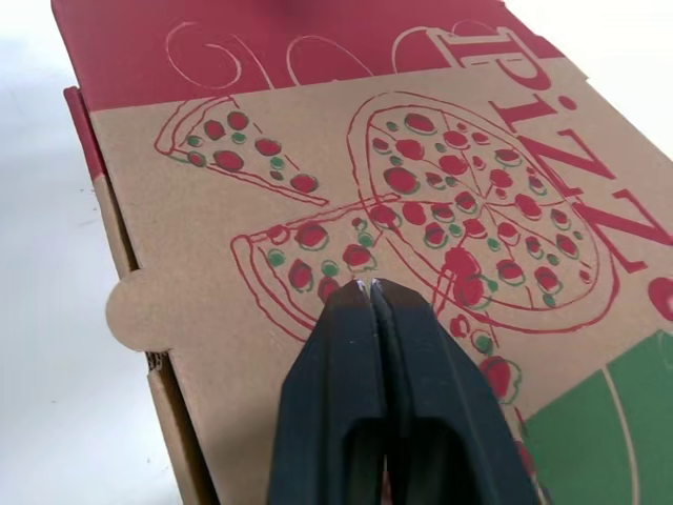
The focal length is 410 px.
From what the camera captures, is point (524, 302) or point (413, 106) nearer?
point (524, 302)

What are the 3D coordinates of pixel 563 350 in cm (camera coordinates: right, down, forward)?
(6.4, 2.8, 11.5)

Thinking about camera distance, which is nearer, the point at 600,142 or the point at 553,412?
the point at 553,412

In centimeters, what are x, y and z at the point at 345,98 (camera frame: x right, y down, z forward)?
(0.3, -5.3, 14.1)

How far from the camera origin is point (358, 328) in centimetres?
7.3

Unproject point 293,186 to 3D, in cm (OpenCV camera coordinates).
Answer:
(-1.2, -1.9, 11.9)

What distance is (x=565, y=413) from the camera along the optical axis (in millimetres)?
106

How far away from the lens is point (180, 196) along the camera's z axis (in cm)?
11.0

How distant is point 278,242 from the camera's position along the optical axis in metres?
0.110

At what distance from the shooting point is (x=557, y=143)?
0.529 feet

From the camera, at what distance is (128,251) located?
10.2cm

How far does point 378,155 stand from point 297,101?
32mm

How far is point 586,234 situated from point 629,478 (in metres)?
0.073

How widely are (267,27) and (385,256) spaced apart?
9.7 cm

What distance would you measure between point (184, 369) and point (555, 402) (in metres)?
0.093

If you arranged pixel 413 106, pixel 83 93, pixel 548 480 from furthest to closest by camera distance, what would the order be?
pixel 413 106 > pixel 83 93 > pixel 548 480

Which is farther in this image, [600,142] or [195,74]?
[600,142]

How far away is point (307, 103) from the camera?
0.135 m

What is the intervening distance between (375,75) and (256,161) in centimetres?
6.3

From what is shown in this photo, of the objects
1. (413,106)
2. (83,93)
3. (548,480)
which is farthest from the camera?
(413,106)

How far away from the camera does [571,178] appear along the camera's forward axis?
0.152 meters

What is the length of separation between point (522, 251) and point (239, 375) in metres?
0.091

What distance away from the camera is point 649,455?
0.106m
